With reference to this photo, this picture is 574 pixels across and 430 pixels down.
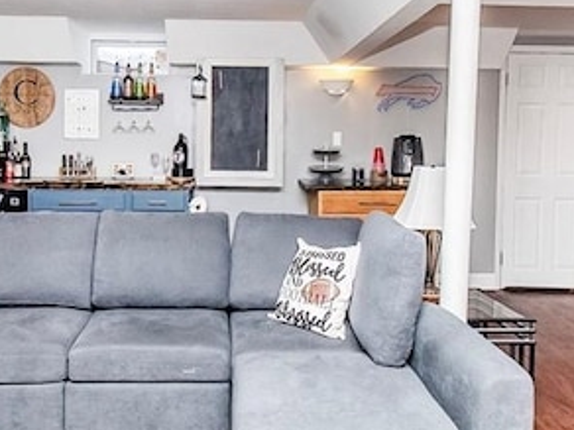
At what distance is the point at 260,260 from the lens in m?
3.31

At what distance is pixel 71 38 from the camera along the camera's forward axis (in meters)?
5.65

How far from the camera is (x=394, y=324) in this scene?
2484mm

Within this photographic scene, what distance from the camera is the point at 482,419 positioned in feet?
6.40

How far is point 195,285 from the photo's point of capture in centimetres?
327

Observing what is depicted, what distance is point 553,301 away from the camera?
574cm

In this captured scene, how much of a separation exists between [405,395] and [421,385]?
0.14 m

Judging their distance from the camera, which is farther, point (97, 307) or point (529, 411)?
point (97, 307)

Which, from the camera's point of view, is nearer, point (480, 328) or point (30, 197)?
point (480, 328)

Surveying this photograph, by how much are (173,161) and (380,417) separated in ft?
14.2

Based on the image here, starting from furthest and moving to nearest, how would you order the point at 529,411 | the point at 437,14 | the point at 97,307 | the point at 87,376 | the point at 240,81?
1. the point at 240,81
2. the point at 437,14
3. the point at 97,307
4. the point at 87,376
5. the point at 529,411

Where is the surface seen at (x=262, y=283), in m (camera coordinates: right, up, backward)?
(-0.13, -0.34, -3.26)

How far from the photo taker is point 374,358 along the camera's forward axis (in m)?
2.55

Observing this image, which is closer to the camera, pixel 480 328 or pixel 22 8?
pixel 480 328

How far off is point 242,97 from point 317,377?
3.89 metres

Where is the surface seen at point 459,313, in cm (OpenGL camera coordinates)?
(73, -42, -290)

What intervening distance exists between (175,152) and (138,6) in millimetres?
1406

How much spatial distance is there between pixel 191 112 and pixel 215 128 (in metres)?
0.34

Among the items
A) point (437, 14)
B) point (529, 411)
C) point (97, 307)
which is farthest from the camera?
point (437, 14)

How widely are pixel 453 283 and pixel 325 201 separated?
2607 millimetres

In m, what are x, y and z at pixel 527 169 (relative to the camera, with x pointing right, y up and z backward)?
(2.16, 0.41, -6.11)

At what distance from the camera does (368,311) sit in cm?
265

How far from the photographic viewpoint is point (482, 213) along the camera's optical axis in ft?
20.0
